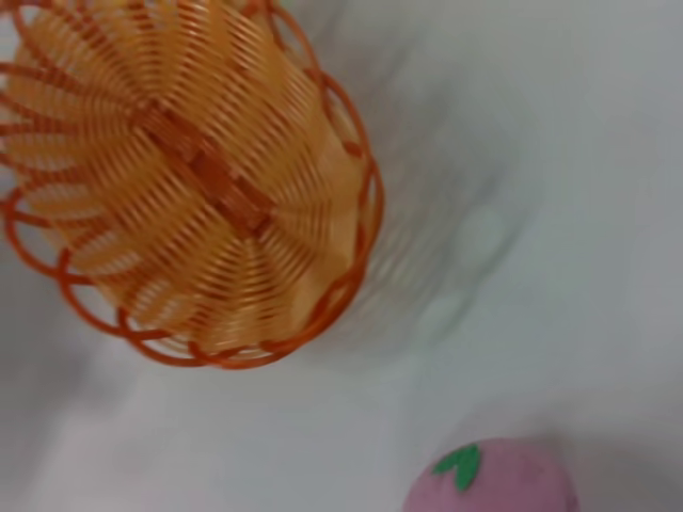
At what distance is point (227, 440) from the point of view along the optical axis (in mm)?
246

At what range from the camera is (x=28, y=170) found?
253mm

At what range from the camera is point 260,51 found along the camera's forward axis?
0.784 feet

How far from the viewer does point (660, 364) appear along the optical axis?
8.18 inches

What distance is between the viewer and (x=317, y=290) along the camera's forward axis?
0.731ft

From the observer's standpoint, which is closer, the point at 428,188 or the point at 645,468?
the point at 645,468

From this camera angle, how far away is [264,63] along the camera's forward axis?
9.47 inches

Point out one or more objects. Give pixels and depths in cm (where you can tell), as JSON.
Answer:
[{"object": "basket", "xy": [368, 204]}, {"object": "peach", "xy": [502, 485], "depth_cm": 17.6}]

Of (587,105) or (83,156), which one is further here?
(83,156)

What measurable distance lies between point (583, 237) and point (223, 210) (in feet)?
0.43

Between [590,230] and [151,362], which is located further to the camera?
[151,362]

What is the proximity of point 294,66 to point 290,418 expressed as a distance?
0.421 feet

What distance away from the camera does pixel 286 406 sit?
0.24 meters

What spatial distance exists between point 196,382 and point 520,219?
137 millimetres

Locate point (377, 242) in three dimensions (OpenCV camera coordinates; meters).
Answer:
(0.011, -0.006, 0.239)

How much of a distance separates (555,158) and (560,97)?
0.02 metres

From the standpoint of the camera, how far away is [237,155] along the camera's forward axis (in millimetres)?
253

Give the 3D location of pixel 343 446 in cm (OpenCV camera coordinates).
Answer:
(-0.2, 6.8, 23.3)
